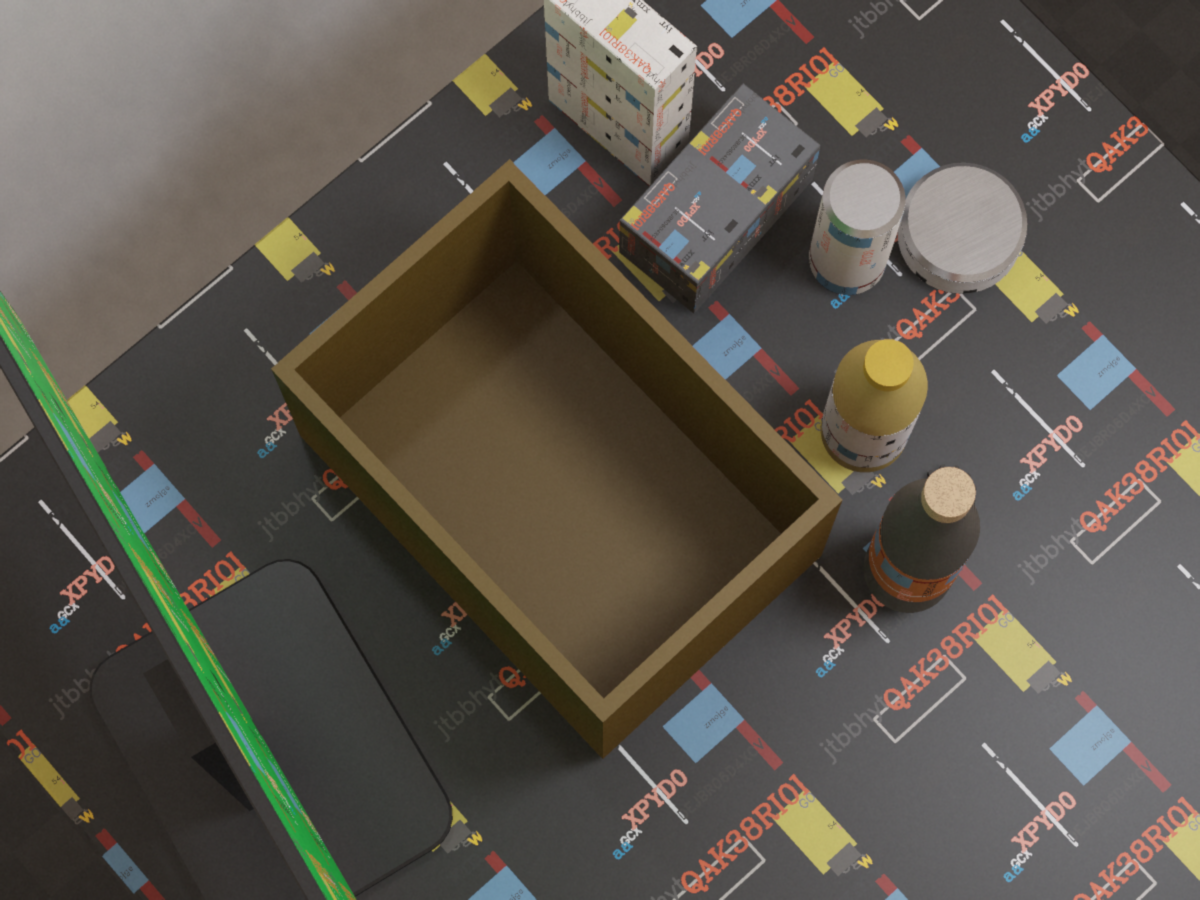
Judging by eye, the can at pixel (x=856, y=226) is 180cm from the camera.
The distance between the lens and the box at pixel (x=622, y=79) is 180cm.
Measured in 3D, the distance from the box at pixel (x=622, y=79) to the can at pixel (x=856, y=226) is 18cm.
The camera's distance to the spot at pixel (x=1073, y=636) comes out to 187cm.
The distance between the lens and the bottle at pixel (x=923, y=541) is 171cm.
